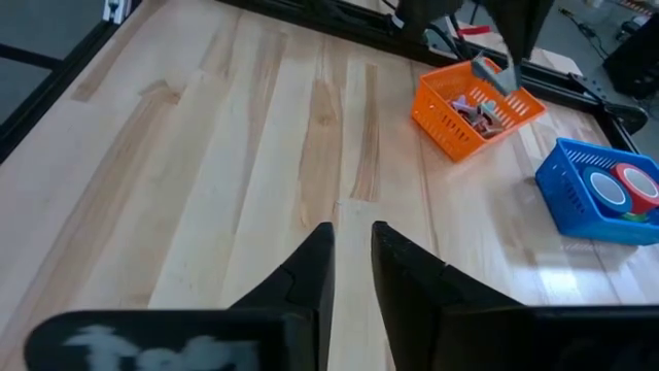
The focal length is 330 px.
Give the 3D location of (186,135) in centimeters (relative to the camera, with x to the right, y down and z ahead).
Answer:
(-13.5, -4.7, 32.4)

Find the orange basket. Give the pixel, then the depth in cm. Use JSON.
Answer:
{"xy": [444, 113], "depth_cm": 38.3}

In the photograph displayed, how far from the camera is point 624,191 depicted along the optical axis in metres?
0.376

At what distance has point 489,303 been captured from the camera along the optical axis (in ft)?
0.197

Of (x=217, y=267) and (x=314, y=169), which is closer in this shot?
(x=217, y=267)

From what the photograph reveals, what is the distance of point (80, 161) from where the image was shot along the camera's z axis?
0.279 metres

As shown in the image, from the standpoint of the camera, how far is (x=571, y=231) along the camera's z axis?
37.2 cm

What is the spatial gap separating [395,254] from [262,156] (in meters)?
0.265

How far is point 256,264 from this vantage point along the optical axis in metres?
0.271

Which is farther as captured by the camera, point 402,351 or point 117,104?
point 117,104

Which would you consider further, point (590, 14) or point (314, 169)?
point (590, 14)

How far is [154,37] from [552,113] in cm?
58.9

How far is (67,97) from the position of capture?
31.1 cm

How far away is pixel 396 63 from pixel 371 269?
0.333 metres

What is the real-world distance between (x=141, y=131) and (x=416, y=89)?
0.352 m

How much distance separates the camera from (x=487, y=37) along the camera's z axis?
0.613 m

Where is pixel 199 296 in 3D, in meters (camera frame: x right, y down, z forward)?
(-0.094, 0.083, 0.245)

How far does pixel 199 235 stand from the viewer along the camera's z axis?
0.271 metres
